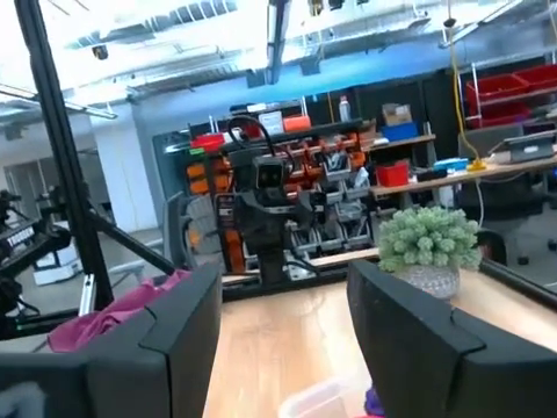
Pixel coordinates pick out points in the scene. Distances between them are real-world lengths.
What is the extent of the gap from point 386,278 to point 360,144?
2371 millimetres

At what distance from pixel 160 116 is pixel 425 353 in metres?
5.299

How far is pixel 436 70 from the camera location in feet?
15.211

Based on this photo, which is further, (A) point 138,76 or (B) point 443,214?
(A) point 138,76

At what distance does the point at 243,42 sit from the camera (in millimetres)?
4511

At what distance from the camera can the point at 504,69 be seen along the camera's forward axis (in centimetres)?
422.4

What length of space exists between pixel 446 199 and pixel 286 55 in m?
2.870

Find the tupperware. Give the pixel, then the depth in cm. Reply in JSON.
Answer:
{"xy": [326, 400], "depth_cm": 35.4}

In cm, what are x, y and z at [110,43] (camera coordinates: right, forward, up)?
(-189.8, 407.3, 187.0)

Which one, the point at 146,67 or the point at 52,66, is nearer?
the point at 52,66

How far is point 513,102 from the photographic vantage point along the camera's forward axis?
4.168m

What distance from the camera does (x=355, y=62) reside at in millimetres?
4717

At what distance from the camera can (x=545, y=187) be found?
2944 mm

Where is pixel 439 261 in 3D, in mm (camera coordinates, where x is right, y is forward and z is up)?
(229, 557, -76)

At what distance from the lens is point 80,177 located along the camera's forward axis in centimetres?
73.4

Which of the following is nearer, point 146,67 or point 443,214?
point 443,214

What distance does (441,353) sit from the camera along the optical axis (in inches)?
2.52

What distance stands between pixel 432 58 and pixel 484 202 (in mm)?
2577
